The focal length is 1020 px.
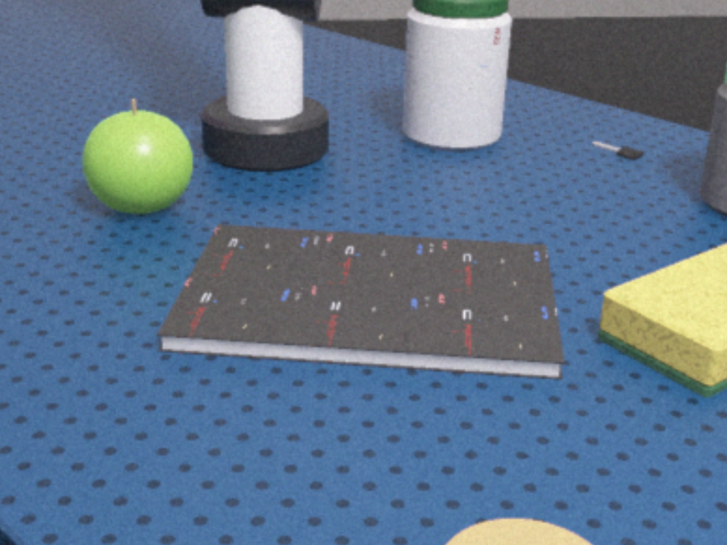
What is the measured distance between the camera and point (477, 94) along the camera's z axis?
0.79 meters

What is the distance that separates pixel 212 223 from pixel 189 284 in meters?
0.11

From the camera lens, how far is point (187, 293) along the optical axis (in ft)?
1.84

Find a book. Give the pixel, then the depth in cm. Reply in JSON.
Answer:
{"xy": [370, 303], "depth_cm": 55.7}

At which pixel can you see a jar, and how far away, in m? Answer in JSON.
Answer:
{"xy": [456, 66], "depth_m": 0.773}

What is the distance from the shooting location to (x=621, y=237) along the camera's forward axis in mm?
668

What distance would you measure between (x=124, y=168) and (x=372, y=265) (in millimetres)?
173

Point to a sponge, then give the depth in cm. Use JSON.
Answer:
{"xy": [716, 318], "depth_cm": 51.1}

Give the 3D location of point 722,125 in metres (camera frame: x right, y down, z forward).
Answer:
(0.242, -0.099, 0.685)

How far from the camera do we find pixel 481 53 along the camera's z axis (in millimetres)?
771

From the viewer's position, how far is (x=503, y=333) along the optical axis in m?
0.53

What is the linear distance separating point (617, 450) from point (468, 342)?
0.10 m

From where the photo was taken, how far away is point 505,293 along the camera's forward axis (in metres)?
0.57

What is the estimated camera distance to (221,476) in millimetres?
436

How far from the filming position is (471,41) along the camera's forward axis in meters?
0.77

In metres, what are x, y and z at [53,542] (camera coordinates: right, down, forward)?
(-0.120, 0.104, 0.397)
